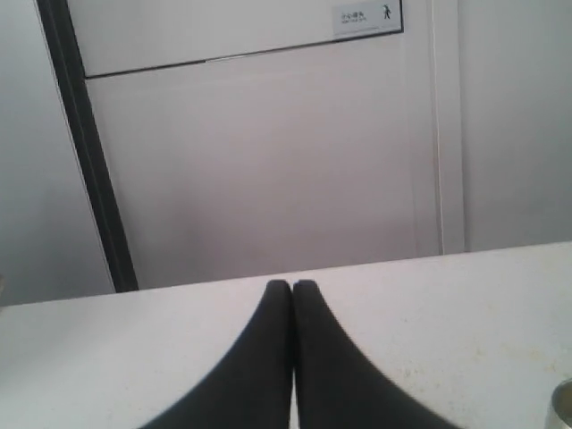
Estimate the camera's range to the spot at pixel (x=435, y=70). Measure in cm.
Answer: 99.6 cm
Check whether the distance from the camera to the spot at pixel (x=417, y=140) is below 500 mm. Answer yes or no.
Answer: no
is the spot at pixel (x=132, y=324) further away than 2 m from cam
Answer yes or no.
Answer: no
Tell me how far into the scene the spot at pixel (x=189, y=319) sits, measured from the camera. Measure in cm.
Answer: 64.1 cm
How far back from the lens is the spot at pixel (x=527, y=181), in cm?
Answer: 106.8 cm
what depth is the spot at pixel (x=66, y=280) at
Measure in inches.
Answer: 41.3 in
